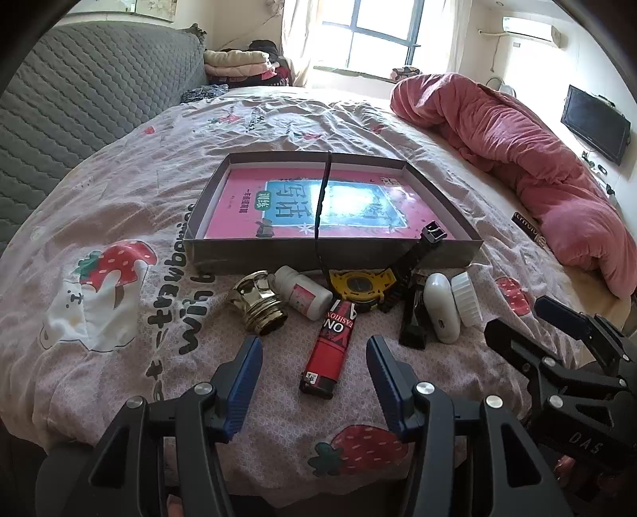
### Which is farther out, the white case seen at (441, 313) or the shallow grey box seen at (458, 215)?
I think the shallow grey box.

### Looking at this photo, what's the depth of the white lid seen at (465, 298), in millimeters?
That's 180 millimeters.

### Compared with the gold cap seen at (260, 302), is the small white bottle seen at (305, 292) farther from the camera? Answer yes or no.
Yes.

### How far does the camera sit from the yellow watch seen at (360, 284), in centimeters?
Around 21.3 centimeters.

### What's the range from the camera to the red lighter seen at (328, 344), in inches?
I'd say 6.6 inches.

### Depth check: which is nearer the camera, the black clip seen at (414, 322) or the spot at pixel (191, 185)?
The black clip seen at (414, 322), it seems.

